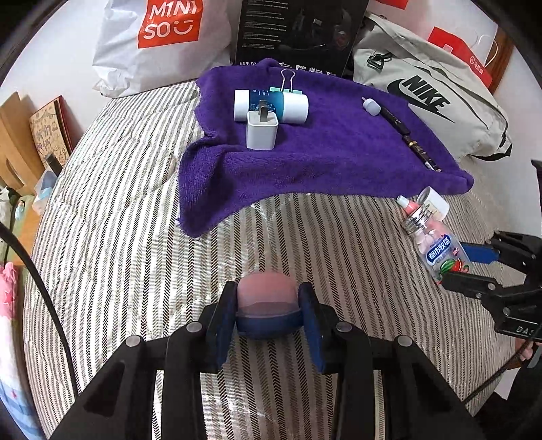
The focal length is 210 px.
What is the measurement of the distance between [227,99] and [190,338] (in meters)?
0.248

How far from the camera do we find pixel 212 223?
0.471ft

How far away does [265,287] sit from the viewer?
0.110 metres

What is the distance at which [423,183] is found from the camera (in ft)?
0.568

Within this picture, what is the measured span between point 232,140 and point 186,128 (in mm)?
76

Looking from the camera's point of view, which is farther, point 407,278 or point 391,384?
point 407,278

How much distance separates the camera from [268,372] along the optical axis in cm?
10.4

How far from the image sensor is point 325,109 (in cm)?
24.1

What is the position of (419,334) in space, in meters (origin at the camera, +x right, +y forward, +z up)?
(0.124, 0.122, -0.082)

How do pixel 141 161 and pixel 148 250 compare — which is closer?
pixel 148 250

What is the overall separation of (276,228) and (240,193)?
38 mm

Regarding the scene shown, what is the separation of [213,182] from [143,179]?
8.6 cm

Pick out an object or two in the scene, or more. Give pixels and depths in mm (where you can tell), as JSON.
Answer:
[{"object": "dark pen", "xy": [406, 135], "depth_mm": 247}, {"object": "Nike bag", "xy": [430, 98]}, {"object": "green binder clip", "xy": [286, 86]}, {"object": "Miniso bag", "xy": [162, 44]}, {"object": "black box", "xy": [298, 30]}, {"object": "white charger plug", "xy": [261, 130], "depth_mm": 161}]

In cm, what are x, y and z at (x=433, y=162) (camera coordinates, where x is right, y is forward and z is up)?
(24.0, 21.8, 10.5)

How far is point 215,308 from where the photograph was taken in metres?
0.096

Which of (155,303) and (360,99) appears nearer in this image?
(155,303)

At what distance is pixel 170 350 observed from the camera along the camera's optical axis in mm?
62

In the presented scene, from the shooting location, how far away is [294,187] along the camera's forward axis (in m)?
0.160
